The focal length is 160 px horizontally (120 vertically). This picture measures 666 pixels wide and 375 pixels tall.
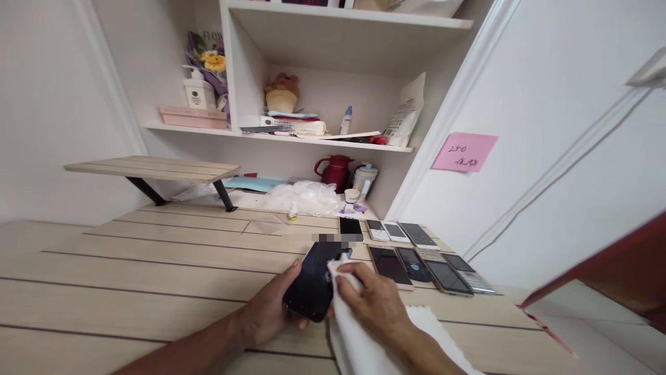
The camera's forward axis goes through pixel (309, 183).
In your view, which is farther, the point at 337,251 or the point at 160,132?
the point at 160,132

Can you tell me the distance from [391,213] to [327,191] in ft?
0.869

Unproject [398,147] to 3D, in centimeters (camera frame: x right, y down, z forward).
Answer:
(27.9, -15.2, 51.8)

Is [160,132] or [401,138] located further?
[160,132]

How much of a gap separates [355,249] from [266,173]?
2.347 feet

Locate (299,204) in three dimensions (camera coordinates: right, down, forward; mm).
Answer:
(-40, 105, 649)

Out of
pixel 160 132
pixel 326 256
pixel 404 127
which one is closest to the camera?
pixel 326 256

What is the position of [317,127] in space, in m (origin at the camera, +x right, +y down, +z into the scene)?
(0.034, -0.307, 0.665)

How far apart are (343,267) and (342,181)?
0.583 meters

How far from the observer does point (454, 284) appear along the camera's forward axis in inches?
14.02

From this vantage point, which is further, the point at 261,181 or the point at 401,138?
the point at 261,181

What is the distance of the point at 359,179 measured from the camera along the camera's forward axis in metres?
0.749

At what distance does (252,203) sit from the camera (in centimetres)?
70.7

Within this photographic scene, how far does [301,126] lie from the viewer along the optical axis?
0.662m

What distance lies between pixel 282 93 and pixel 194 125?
35.7cm

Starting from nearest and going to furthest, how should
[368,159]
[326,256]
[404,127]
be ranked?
[326,256]
[404,127]
[368,159]

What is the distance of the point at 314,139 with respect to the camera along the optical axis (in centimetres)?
49.9

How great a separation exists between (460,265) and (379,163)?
1.813 ft

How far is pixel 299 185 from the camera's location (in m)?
0.755

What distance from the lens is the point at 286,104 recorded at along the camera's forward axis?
0.659 meters

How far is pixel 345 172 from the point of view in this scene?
805 mm

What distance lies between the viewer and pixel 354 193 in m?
0.742

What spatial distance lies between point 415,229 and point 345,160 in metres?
0.461
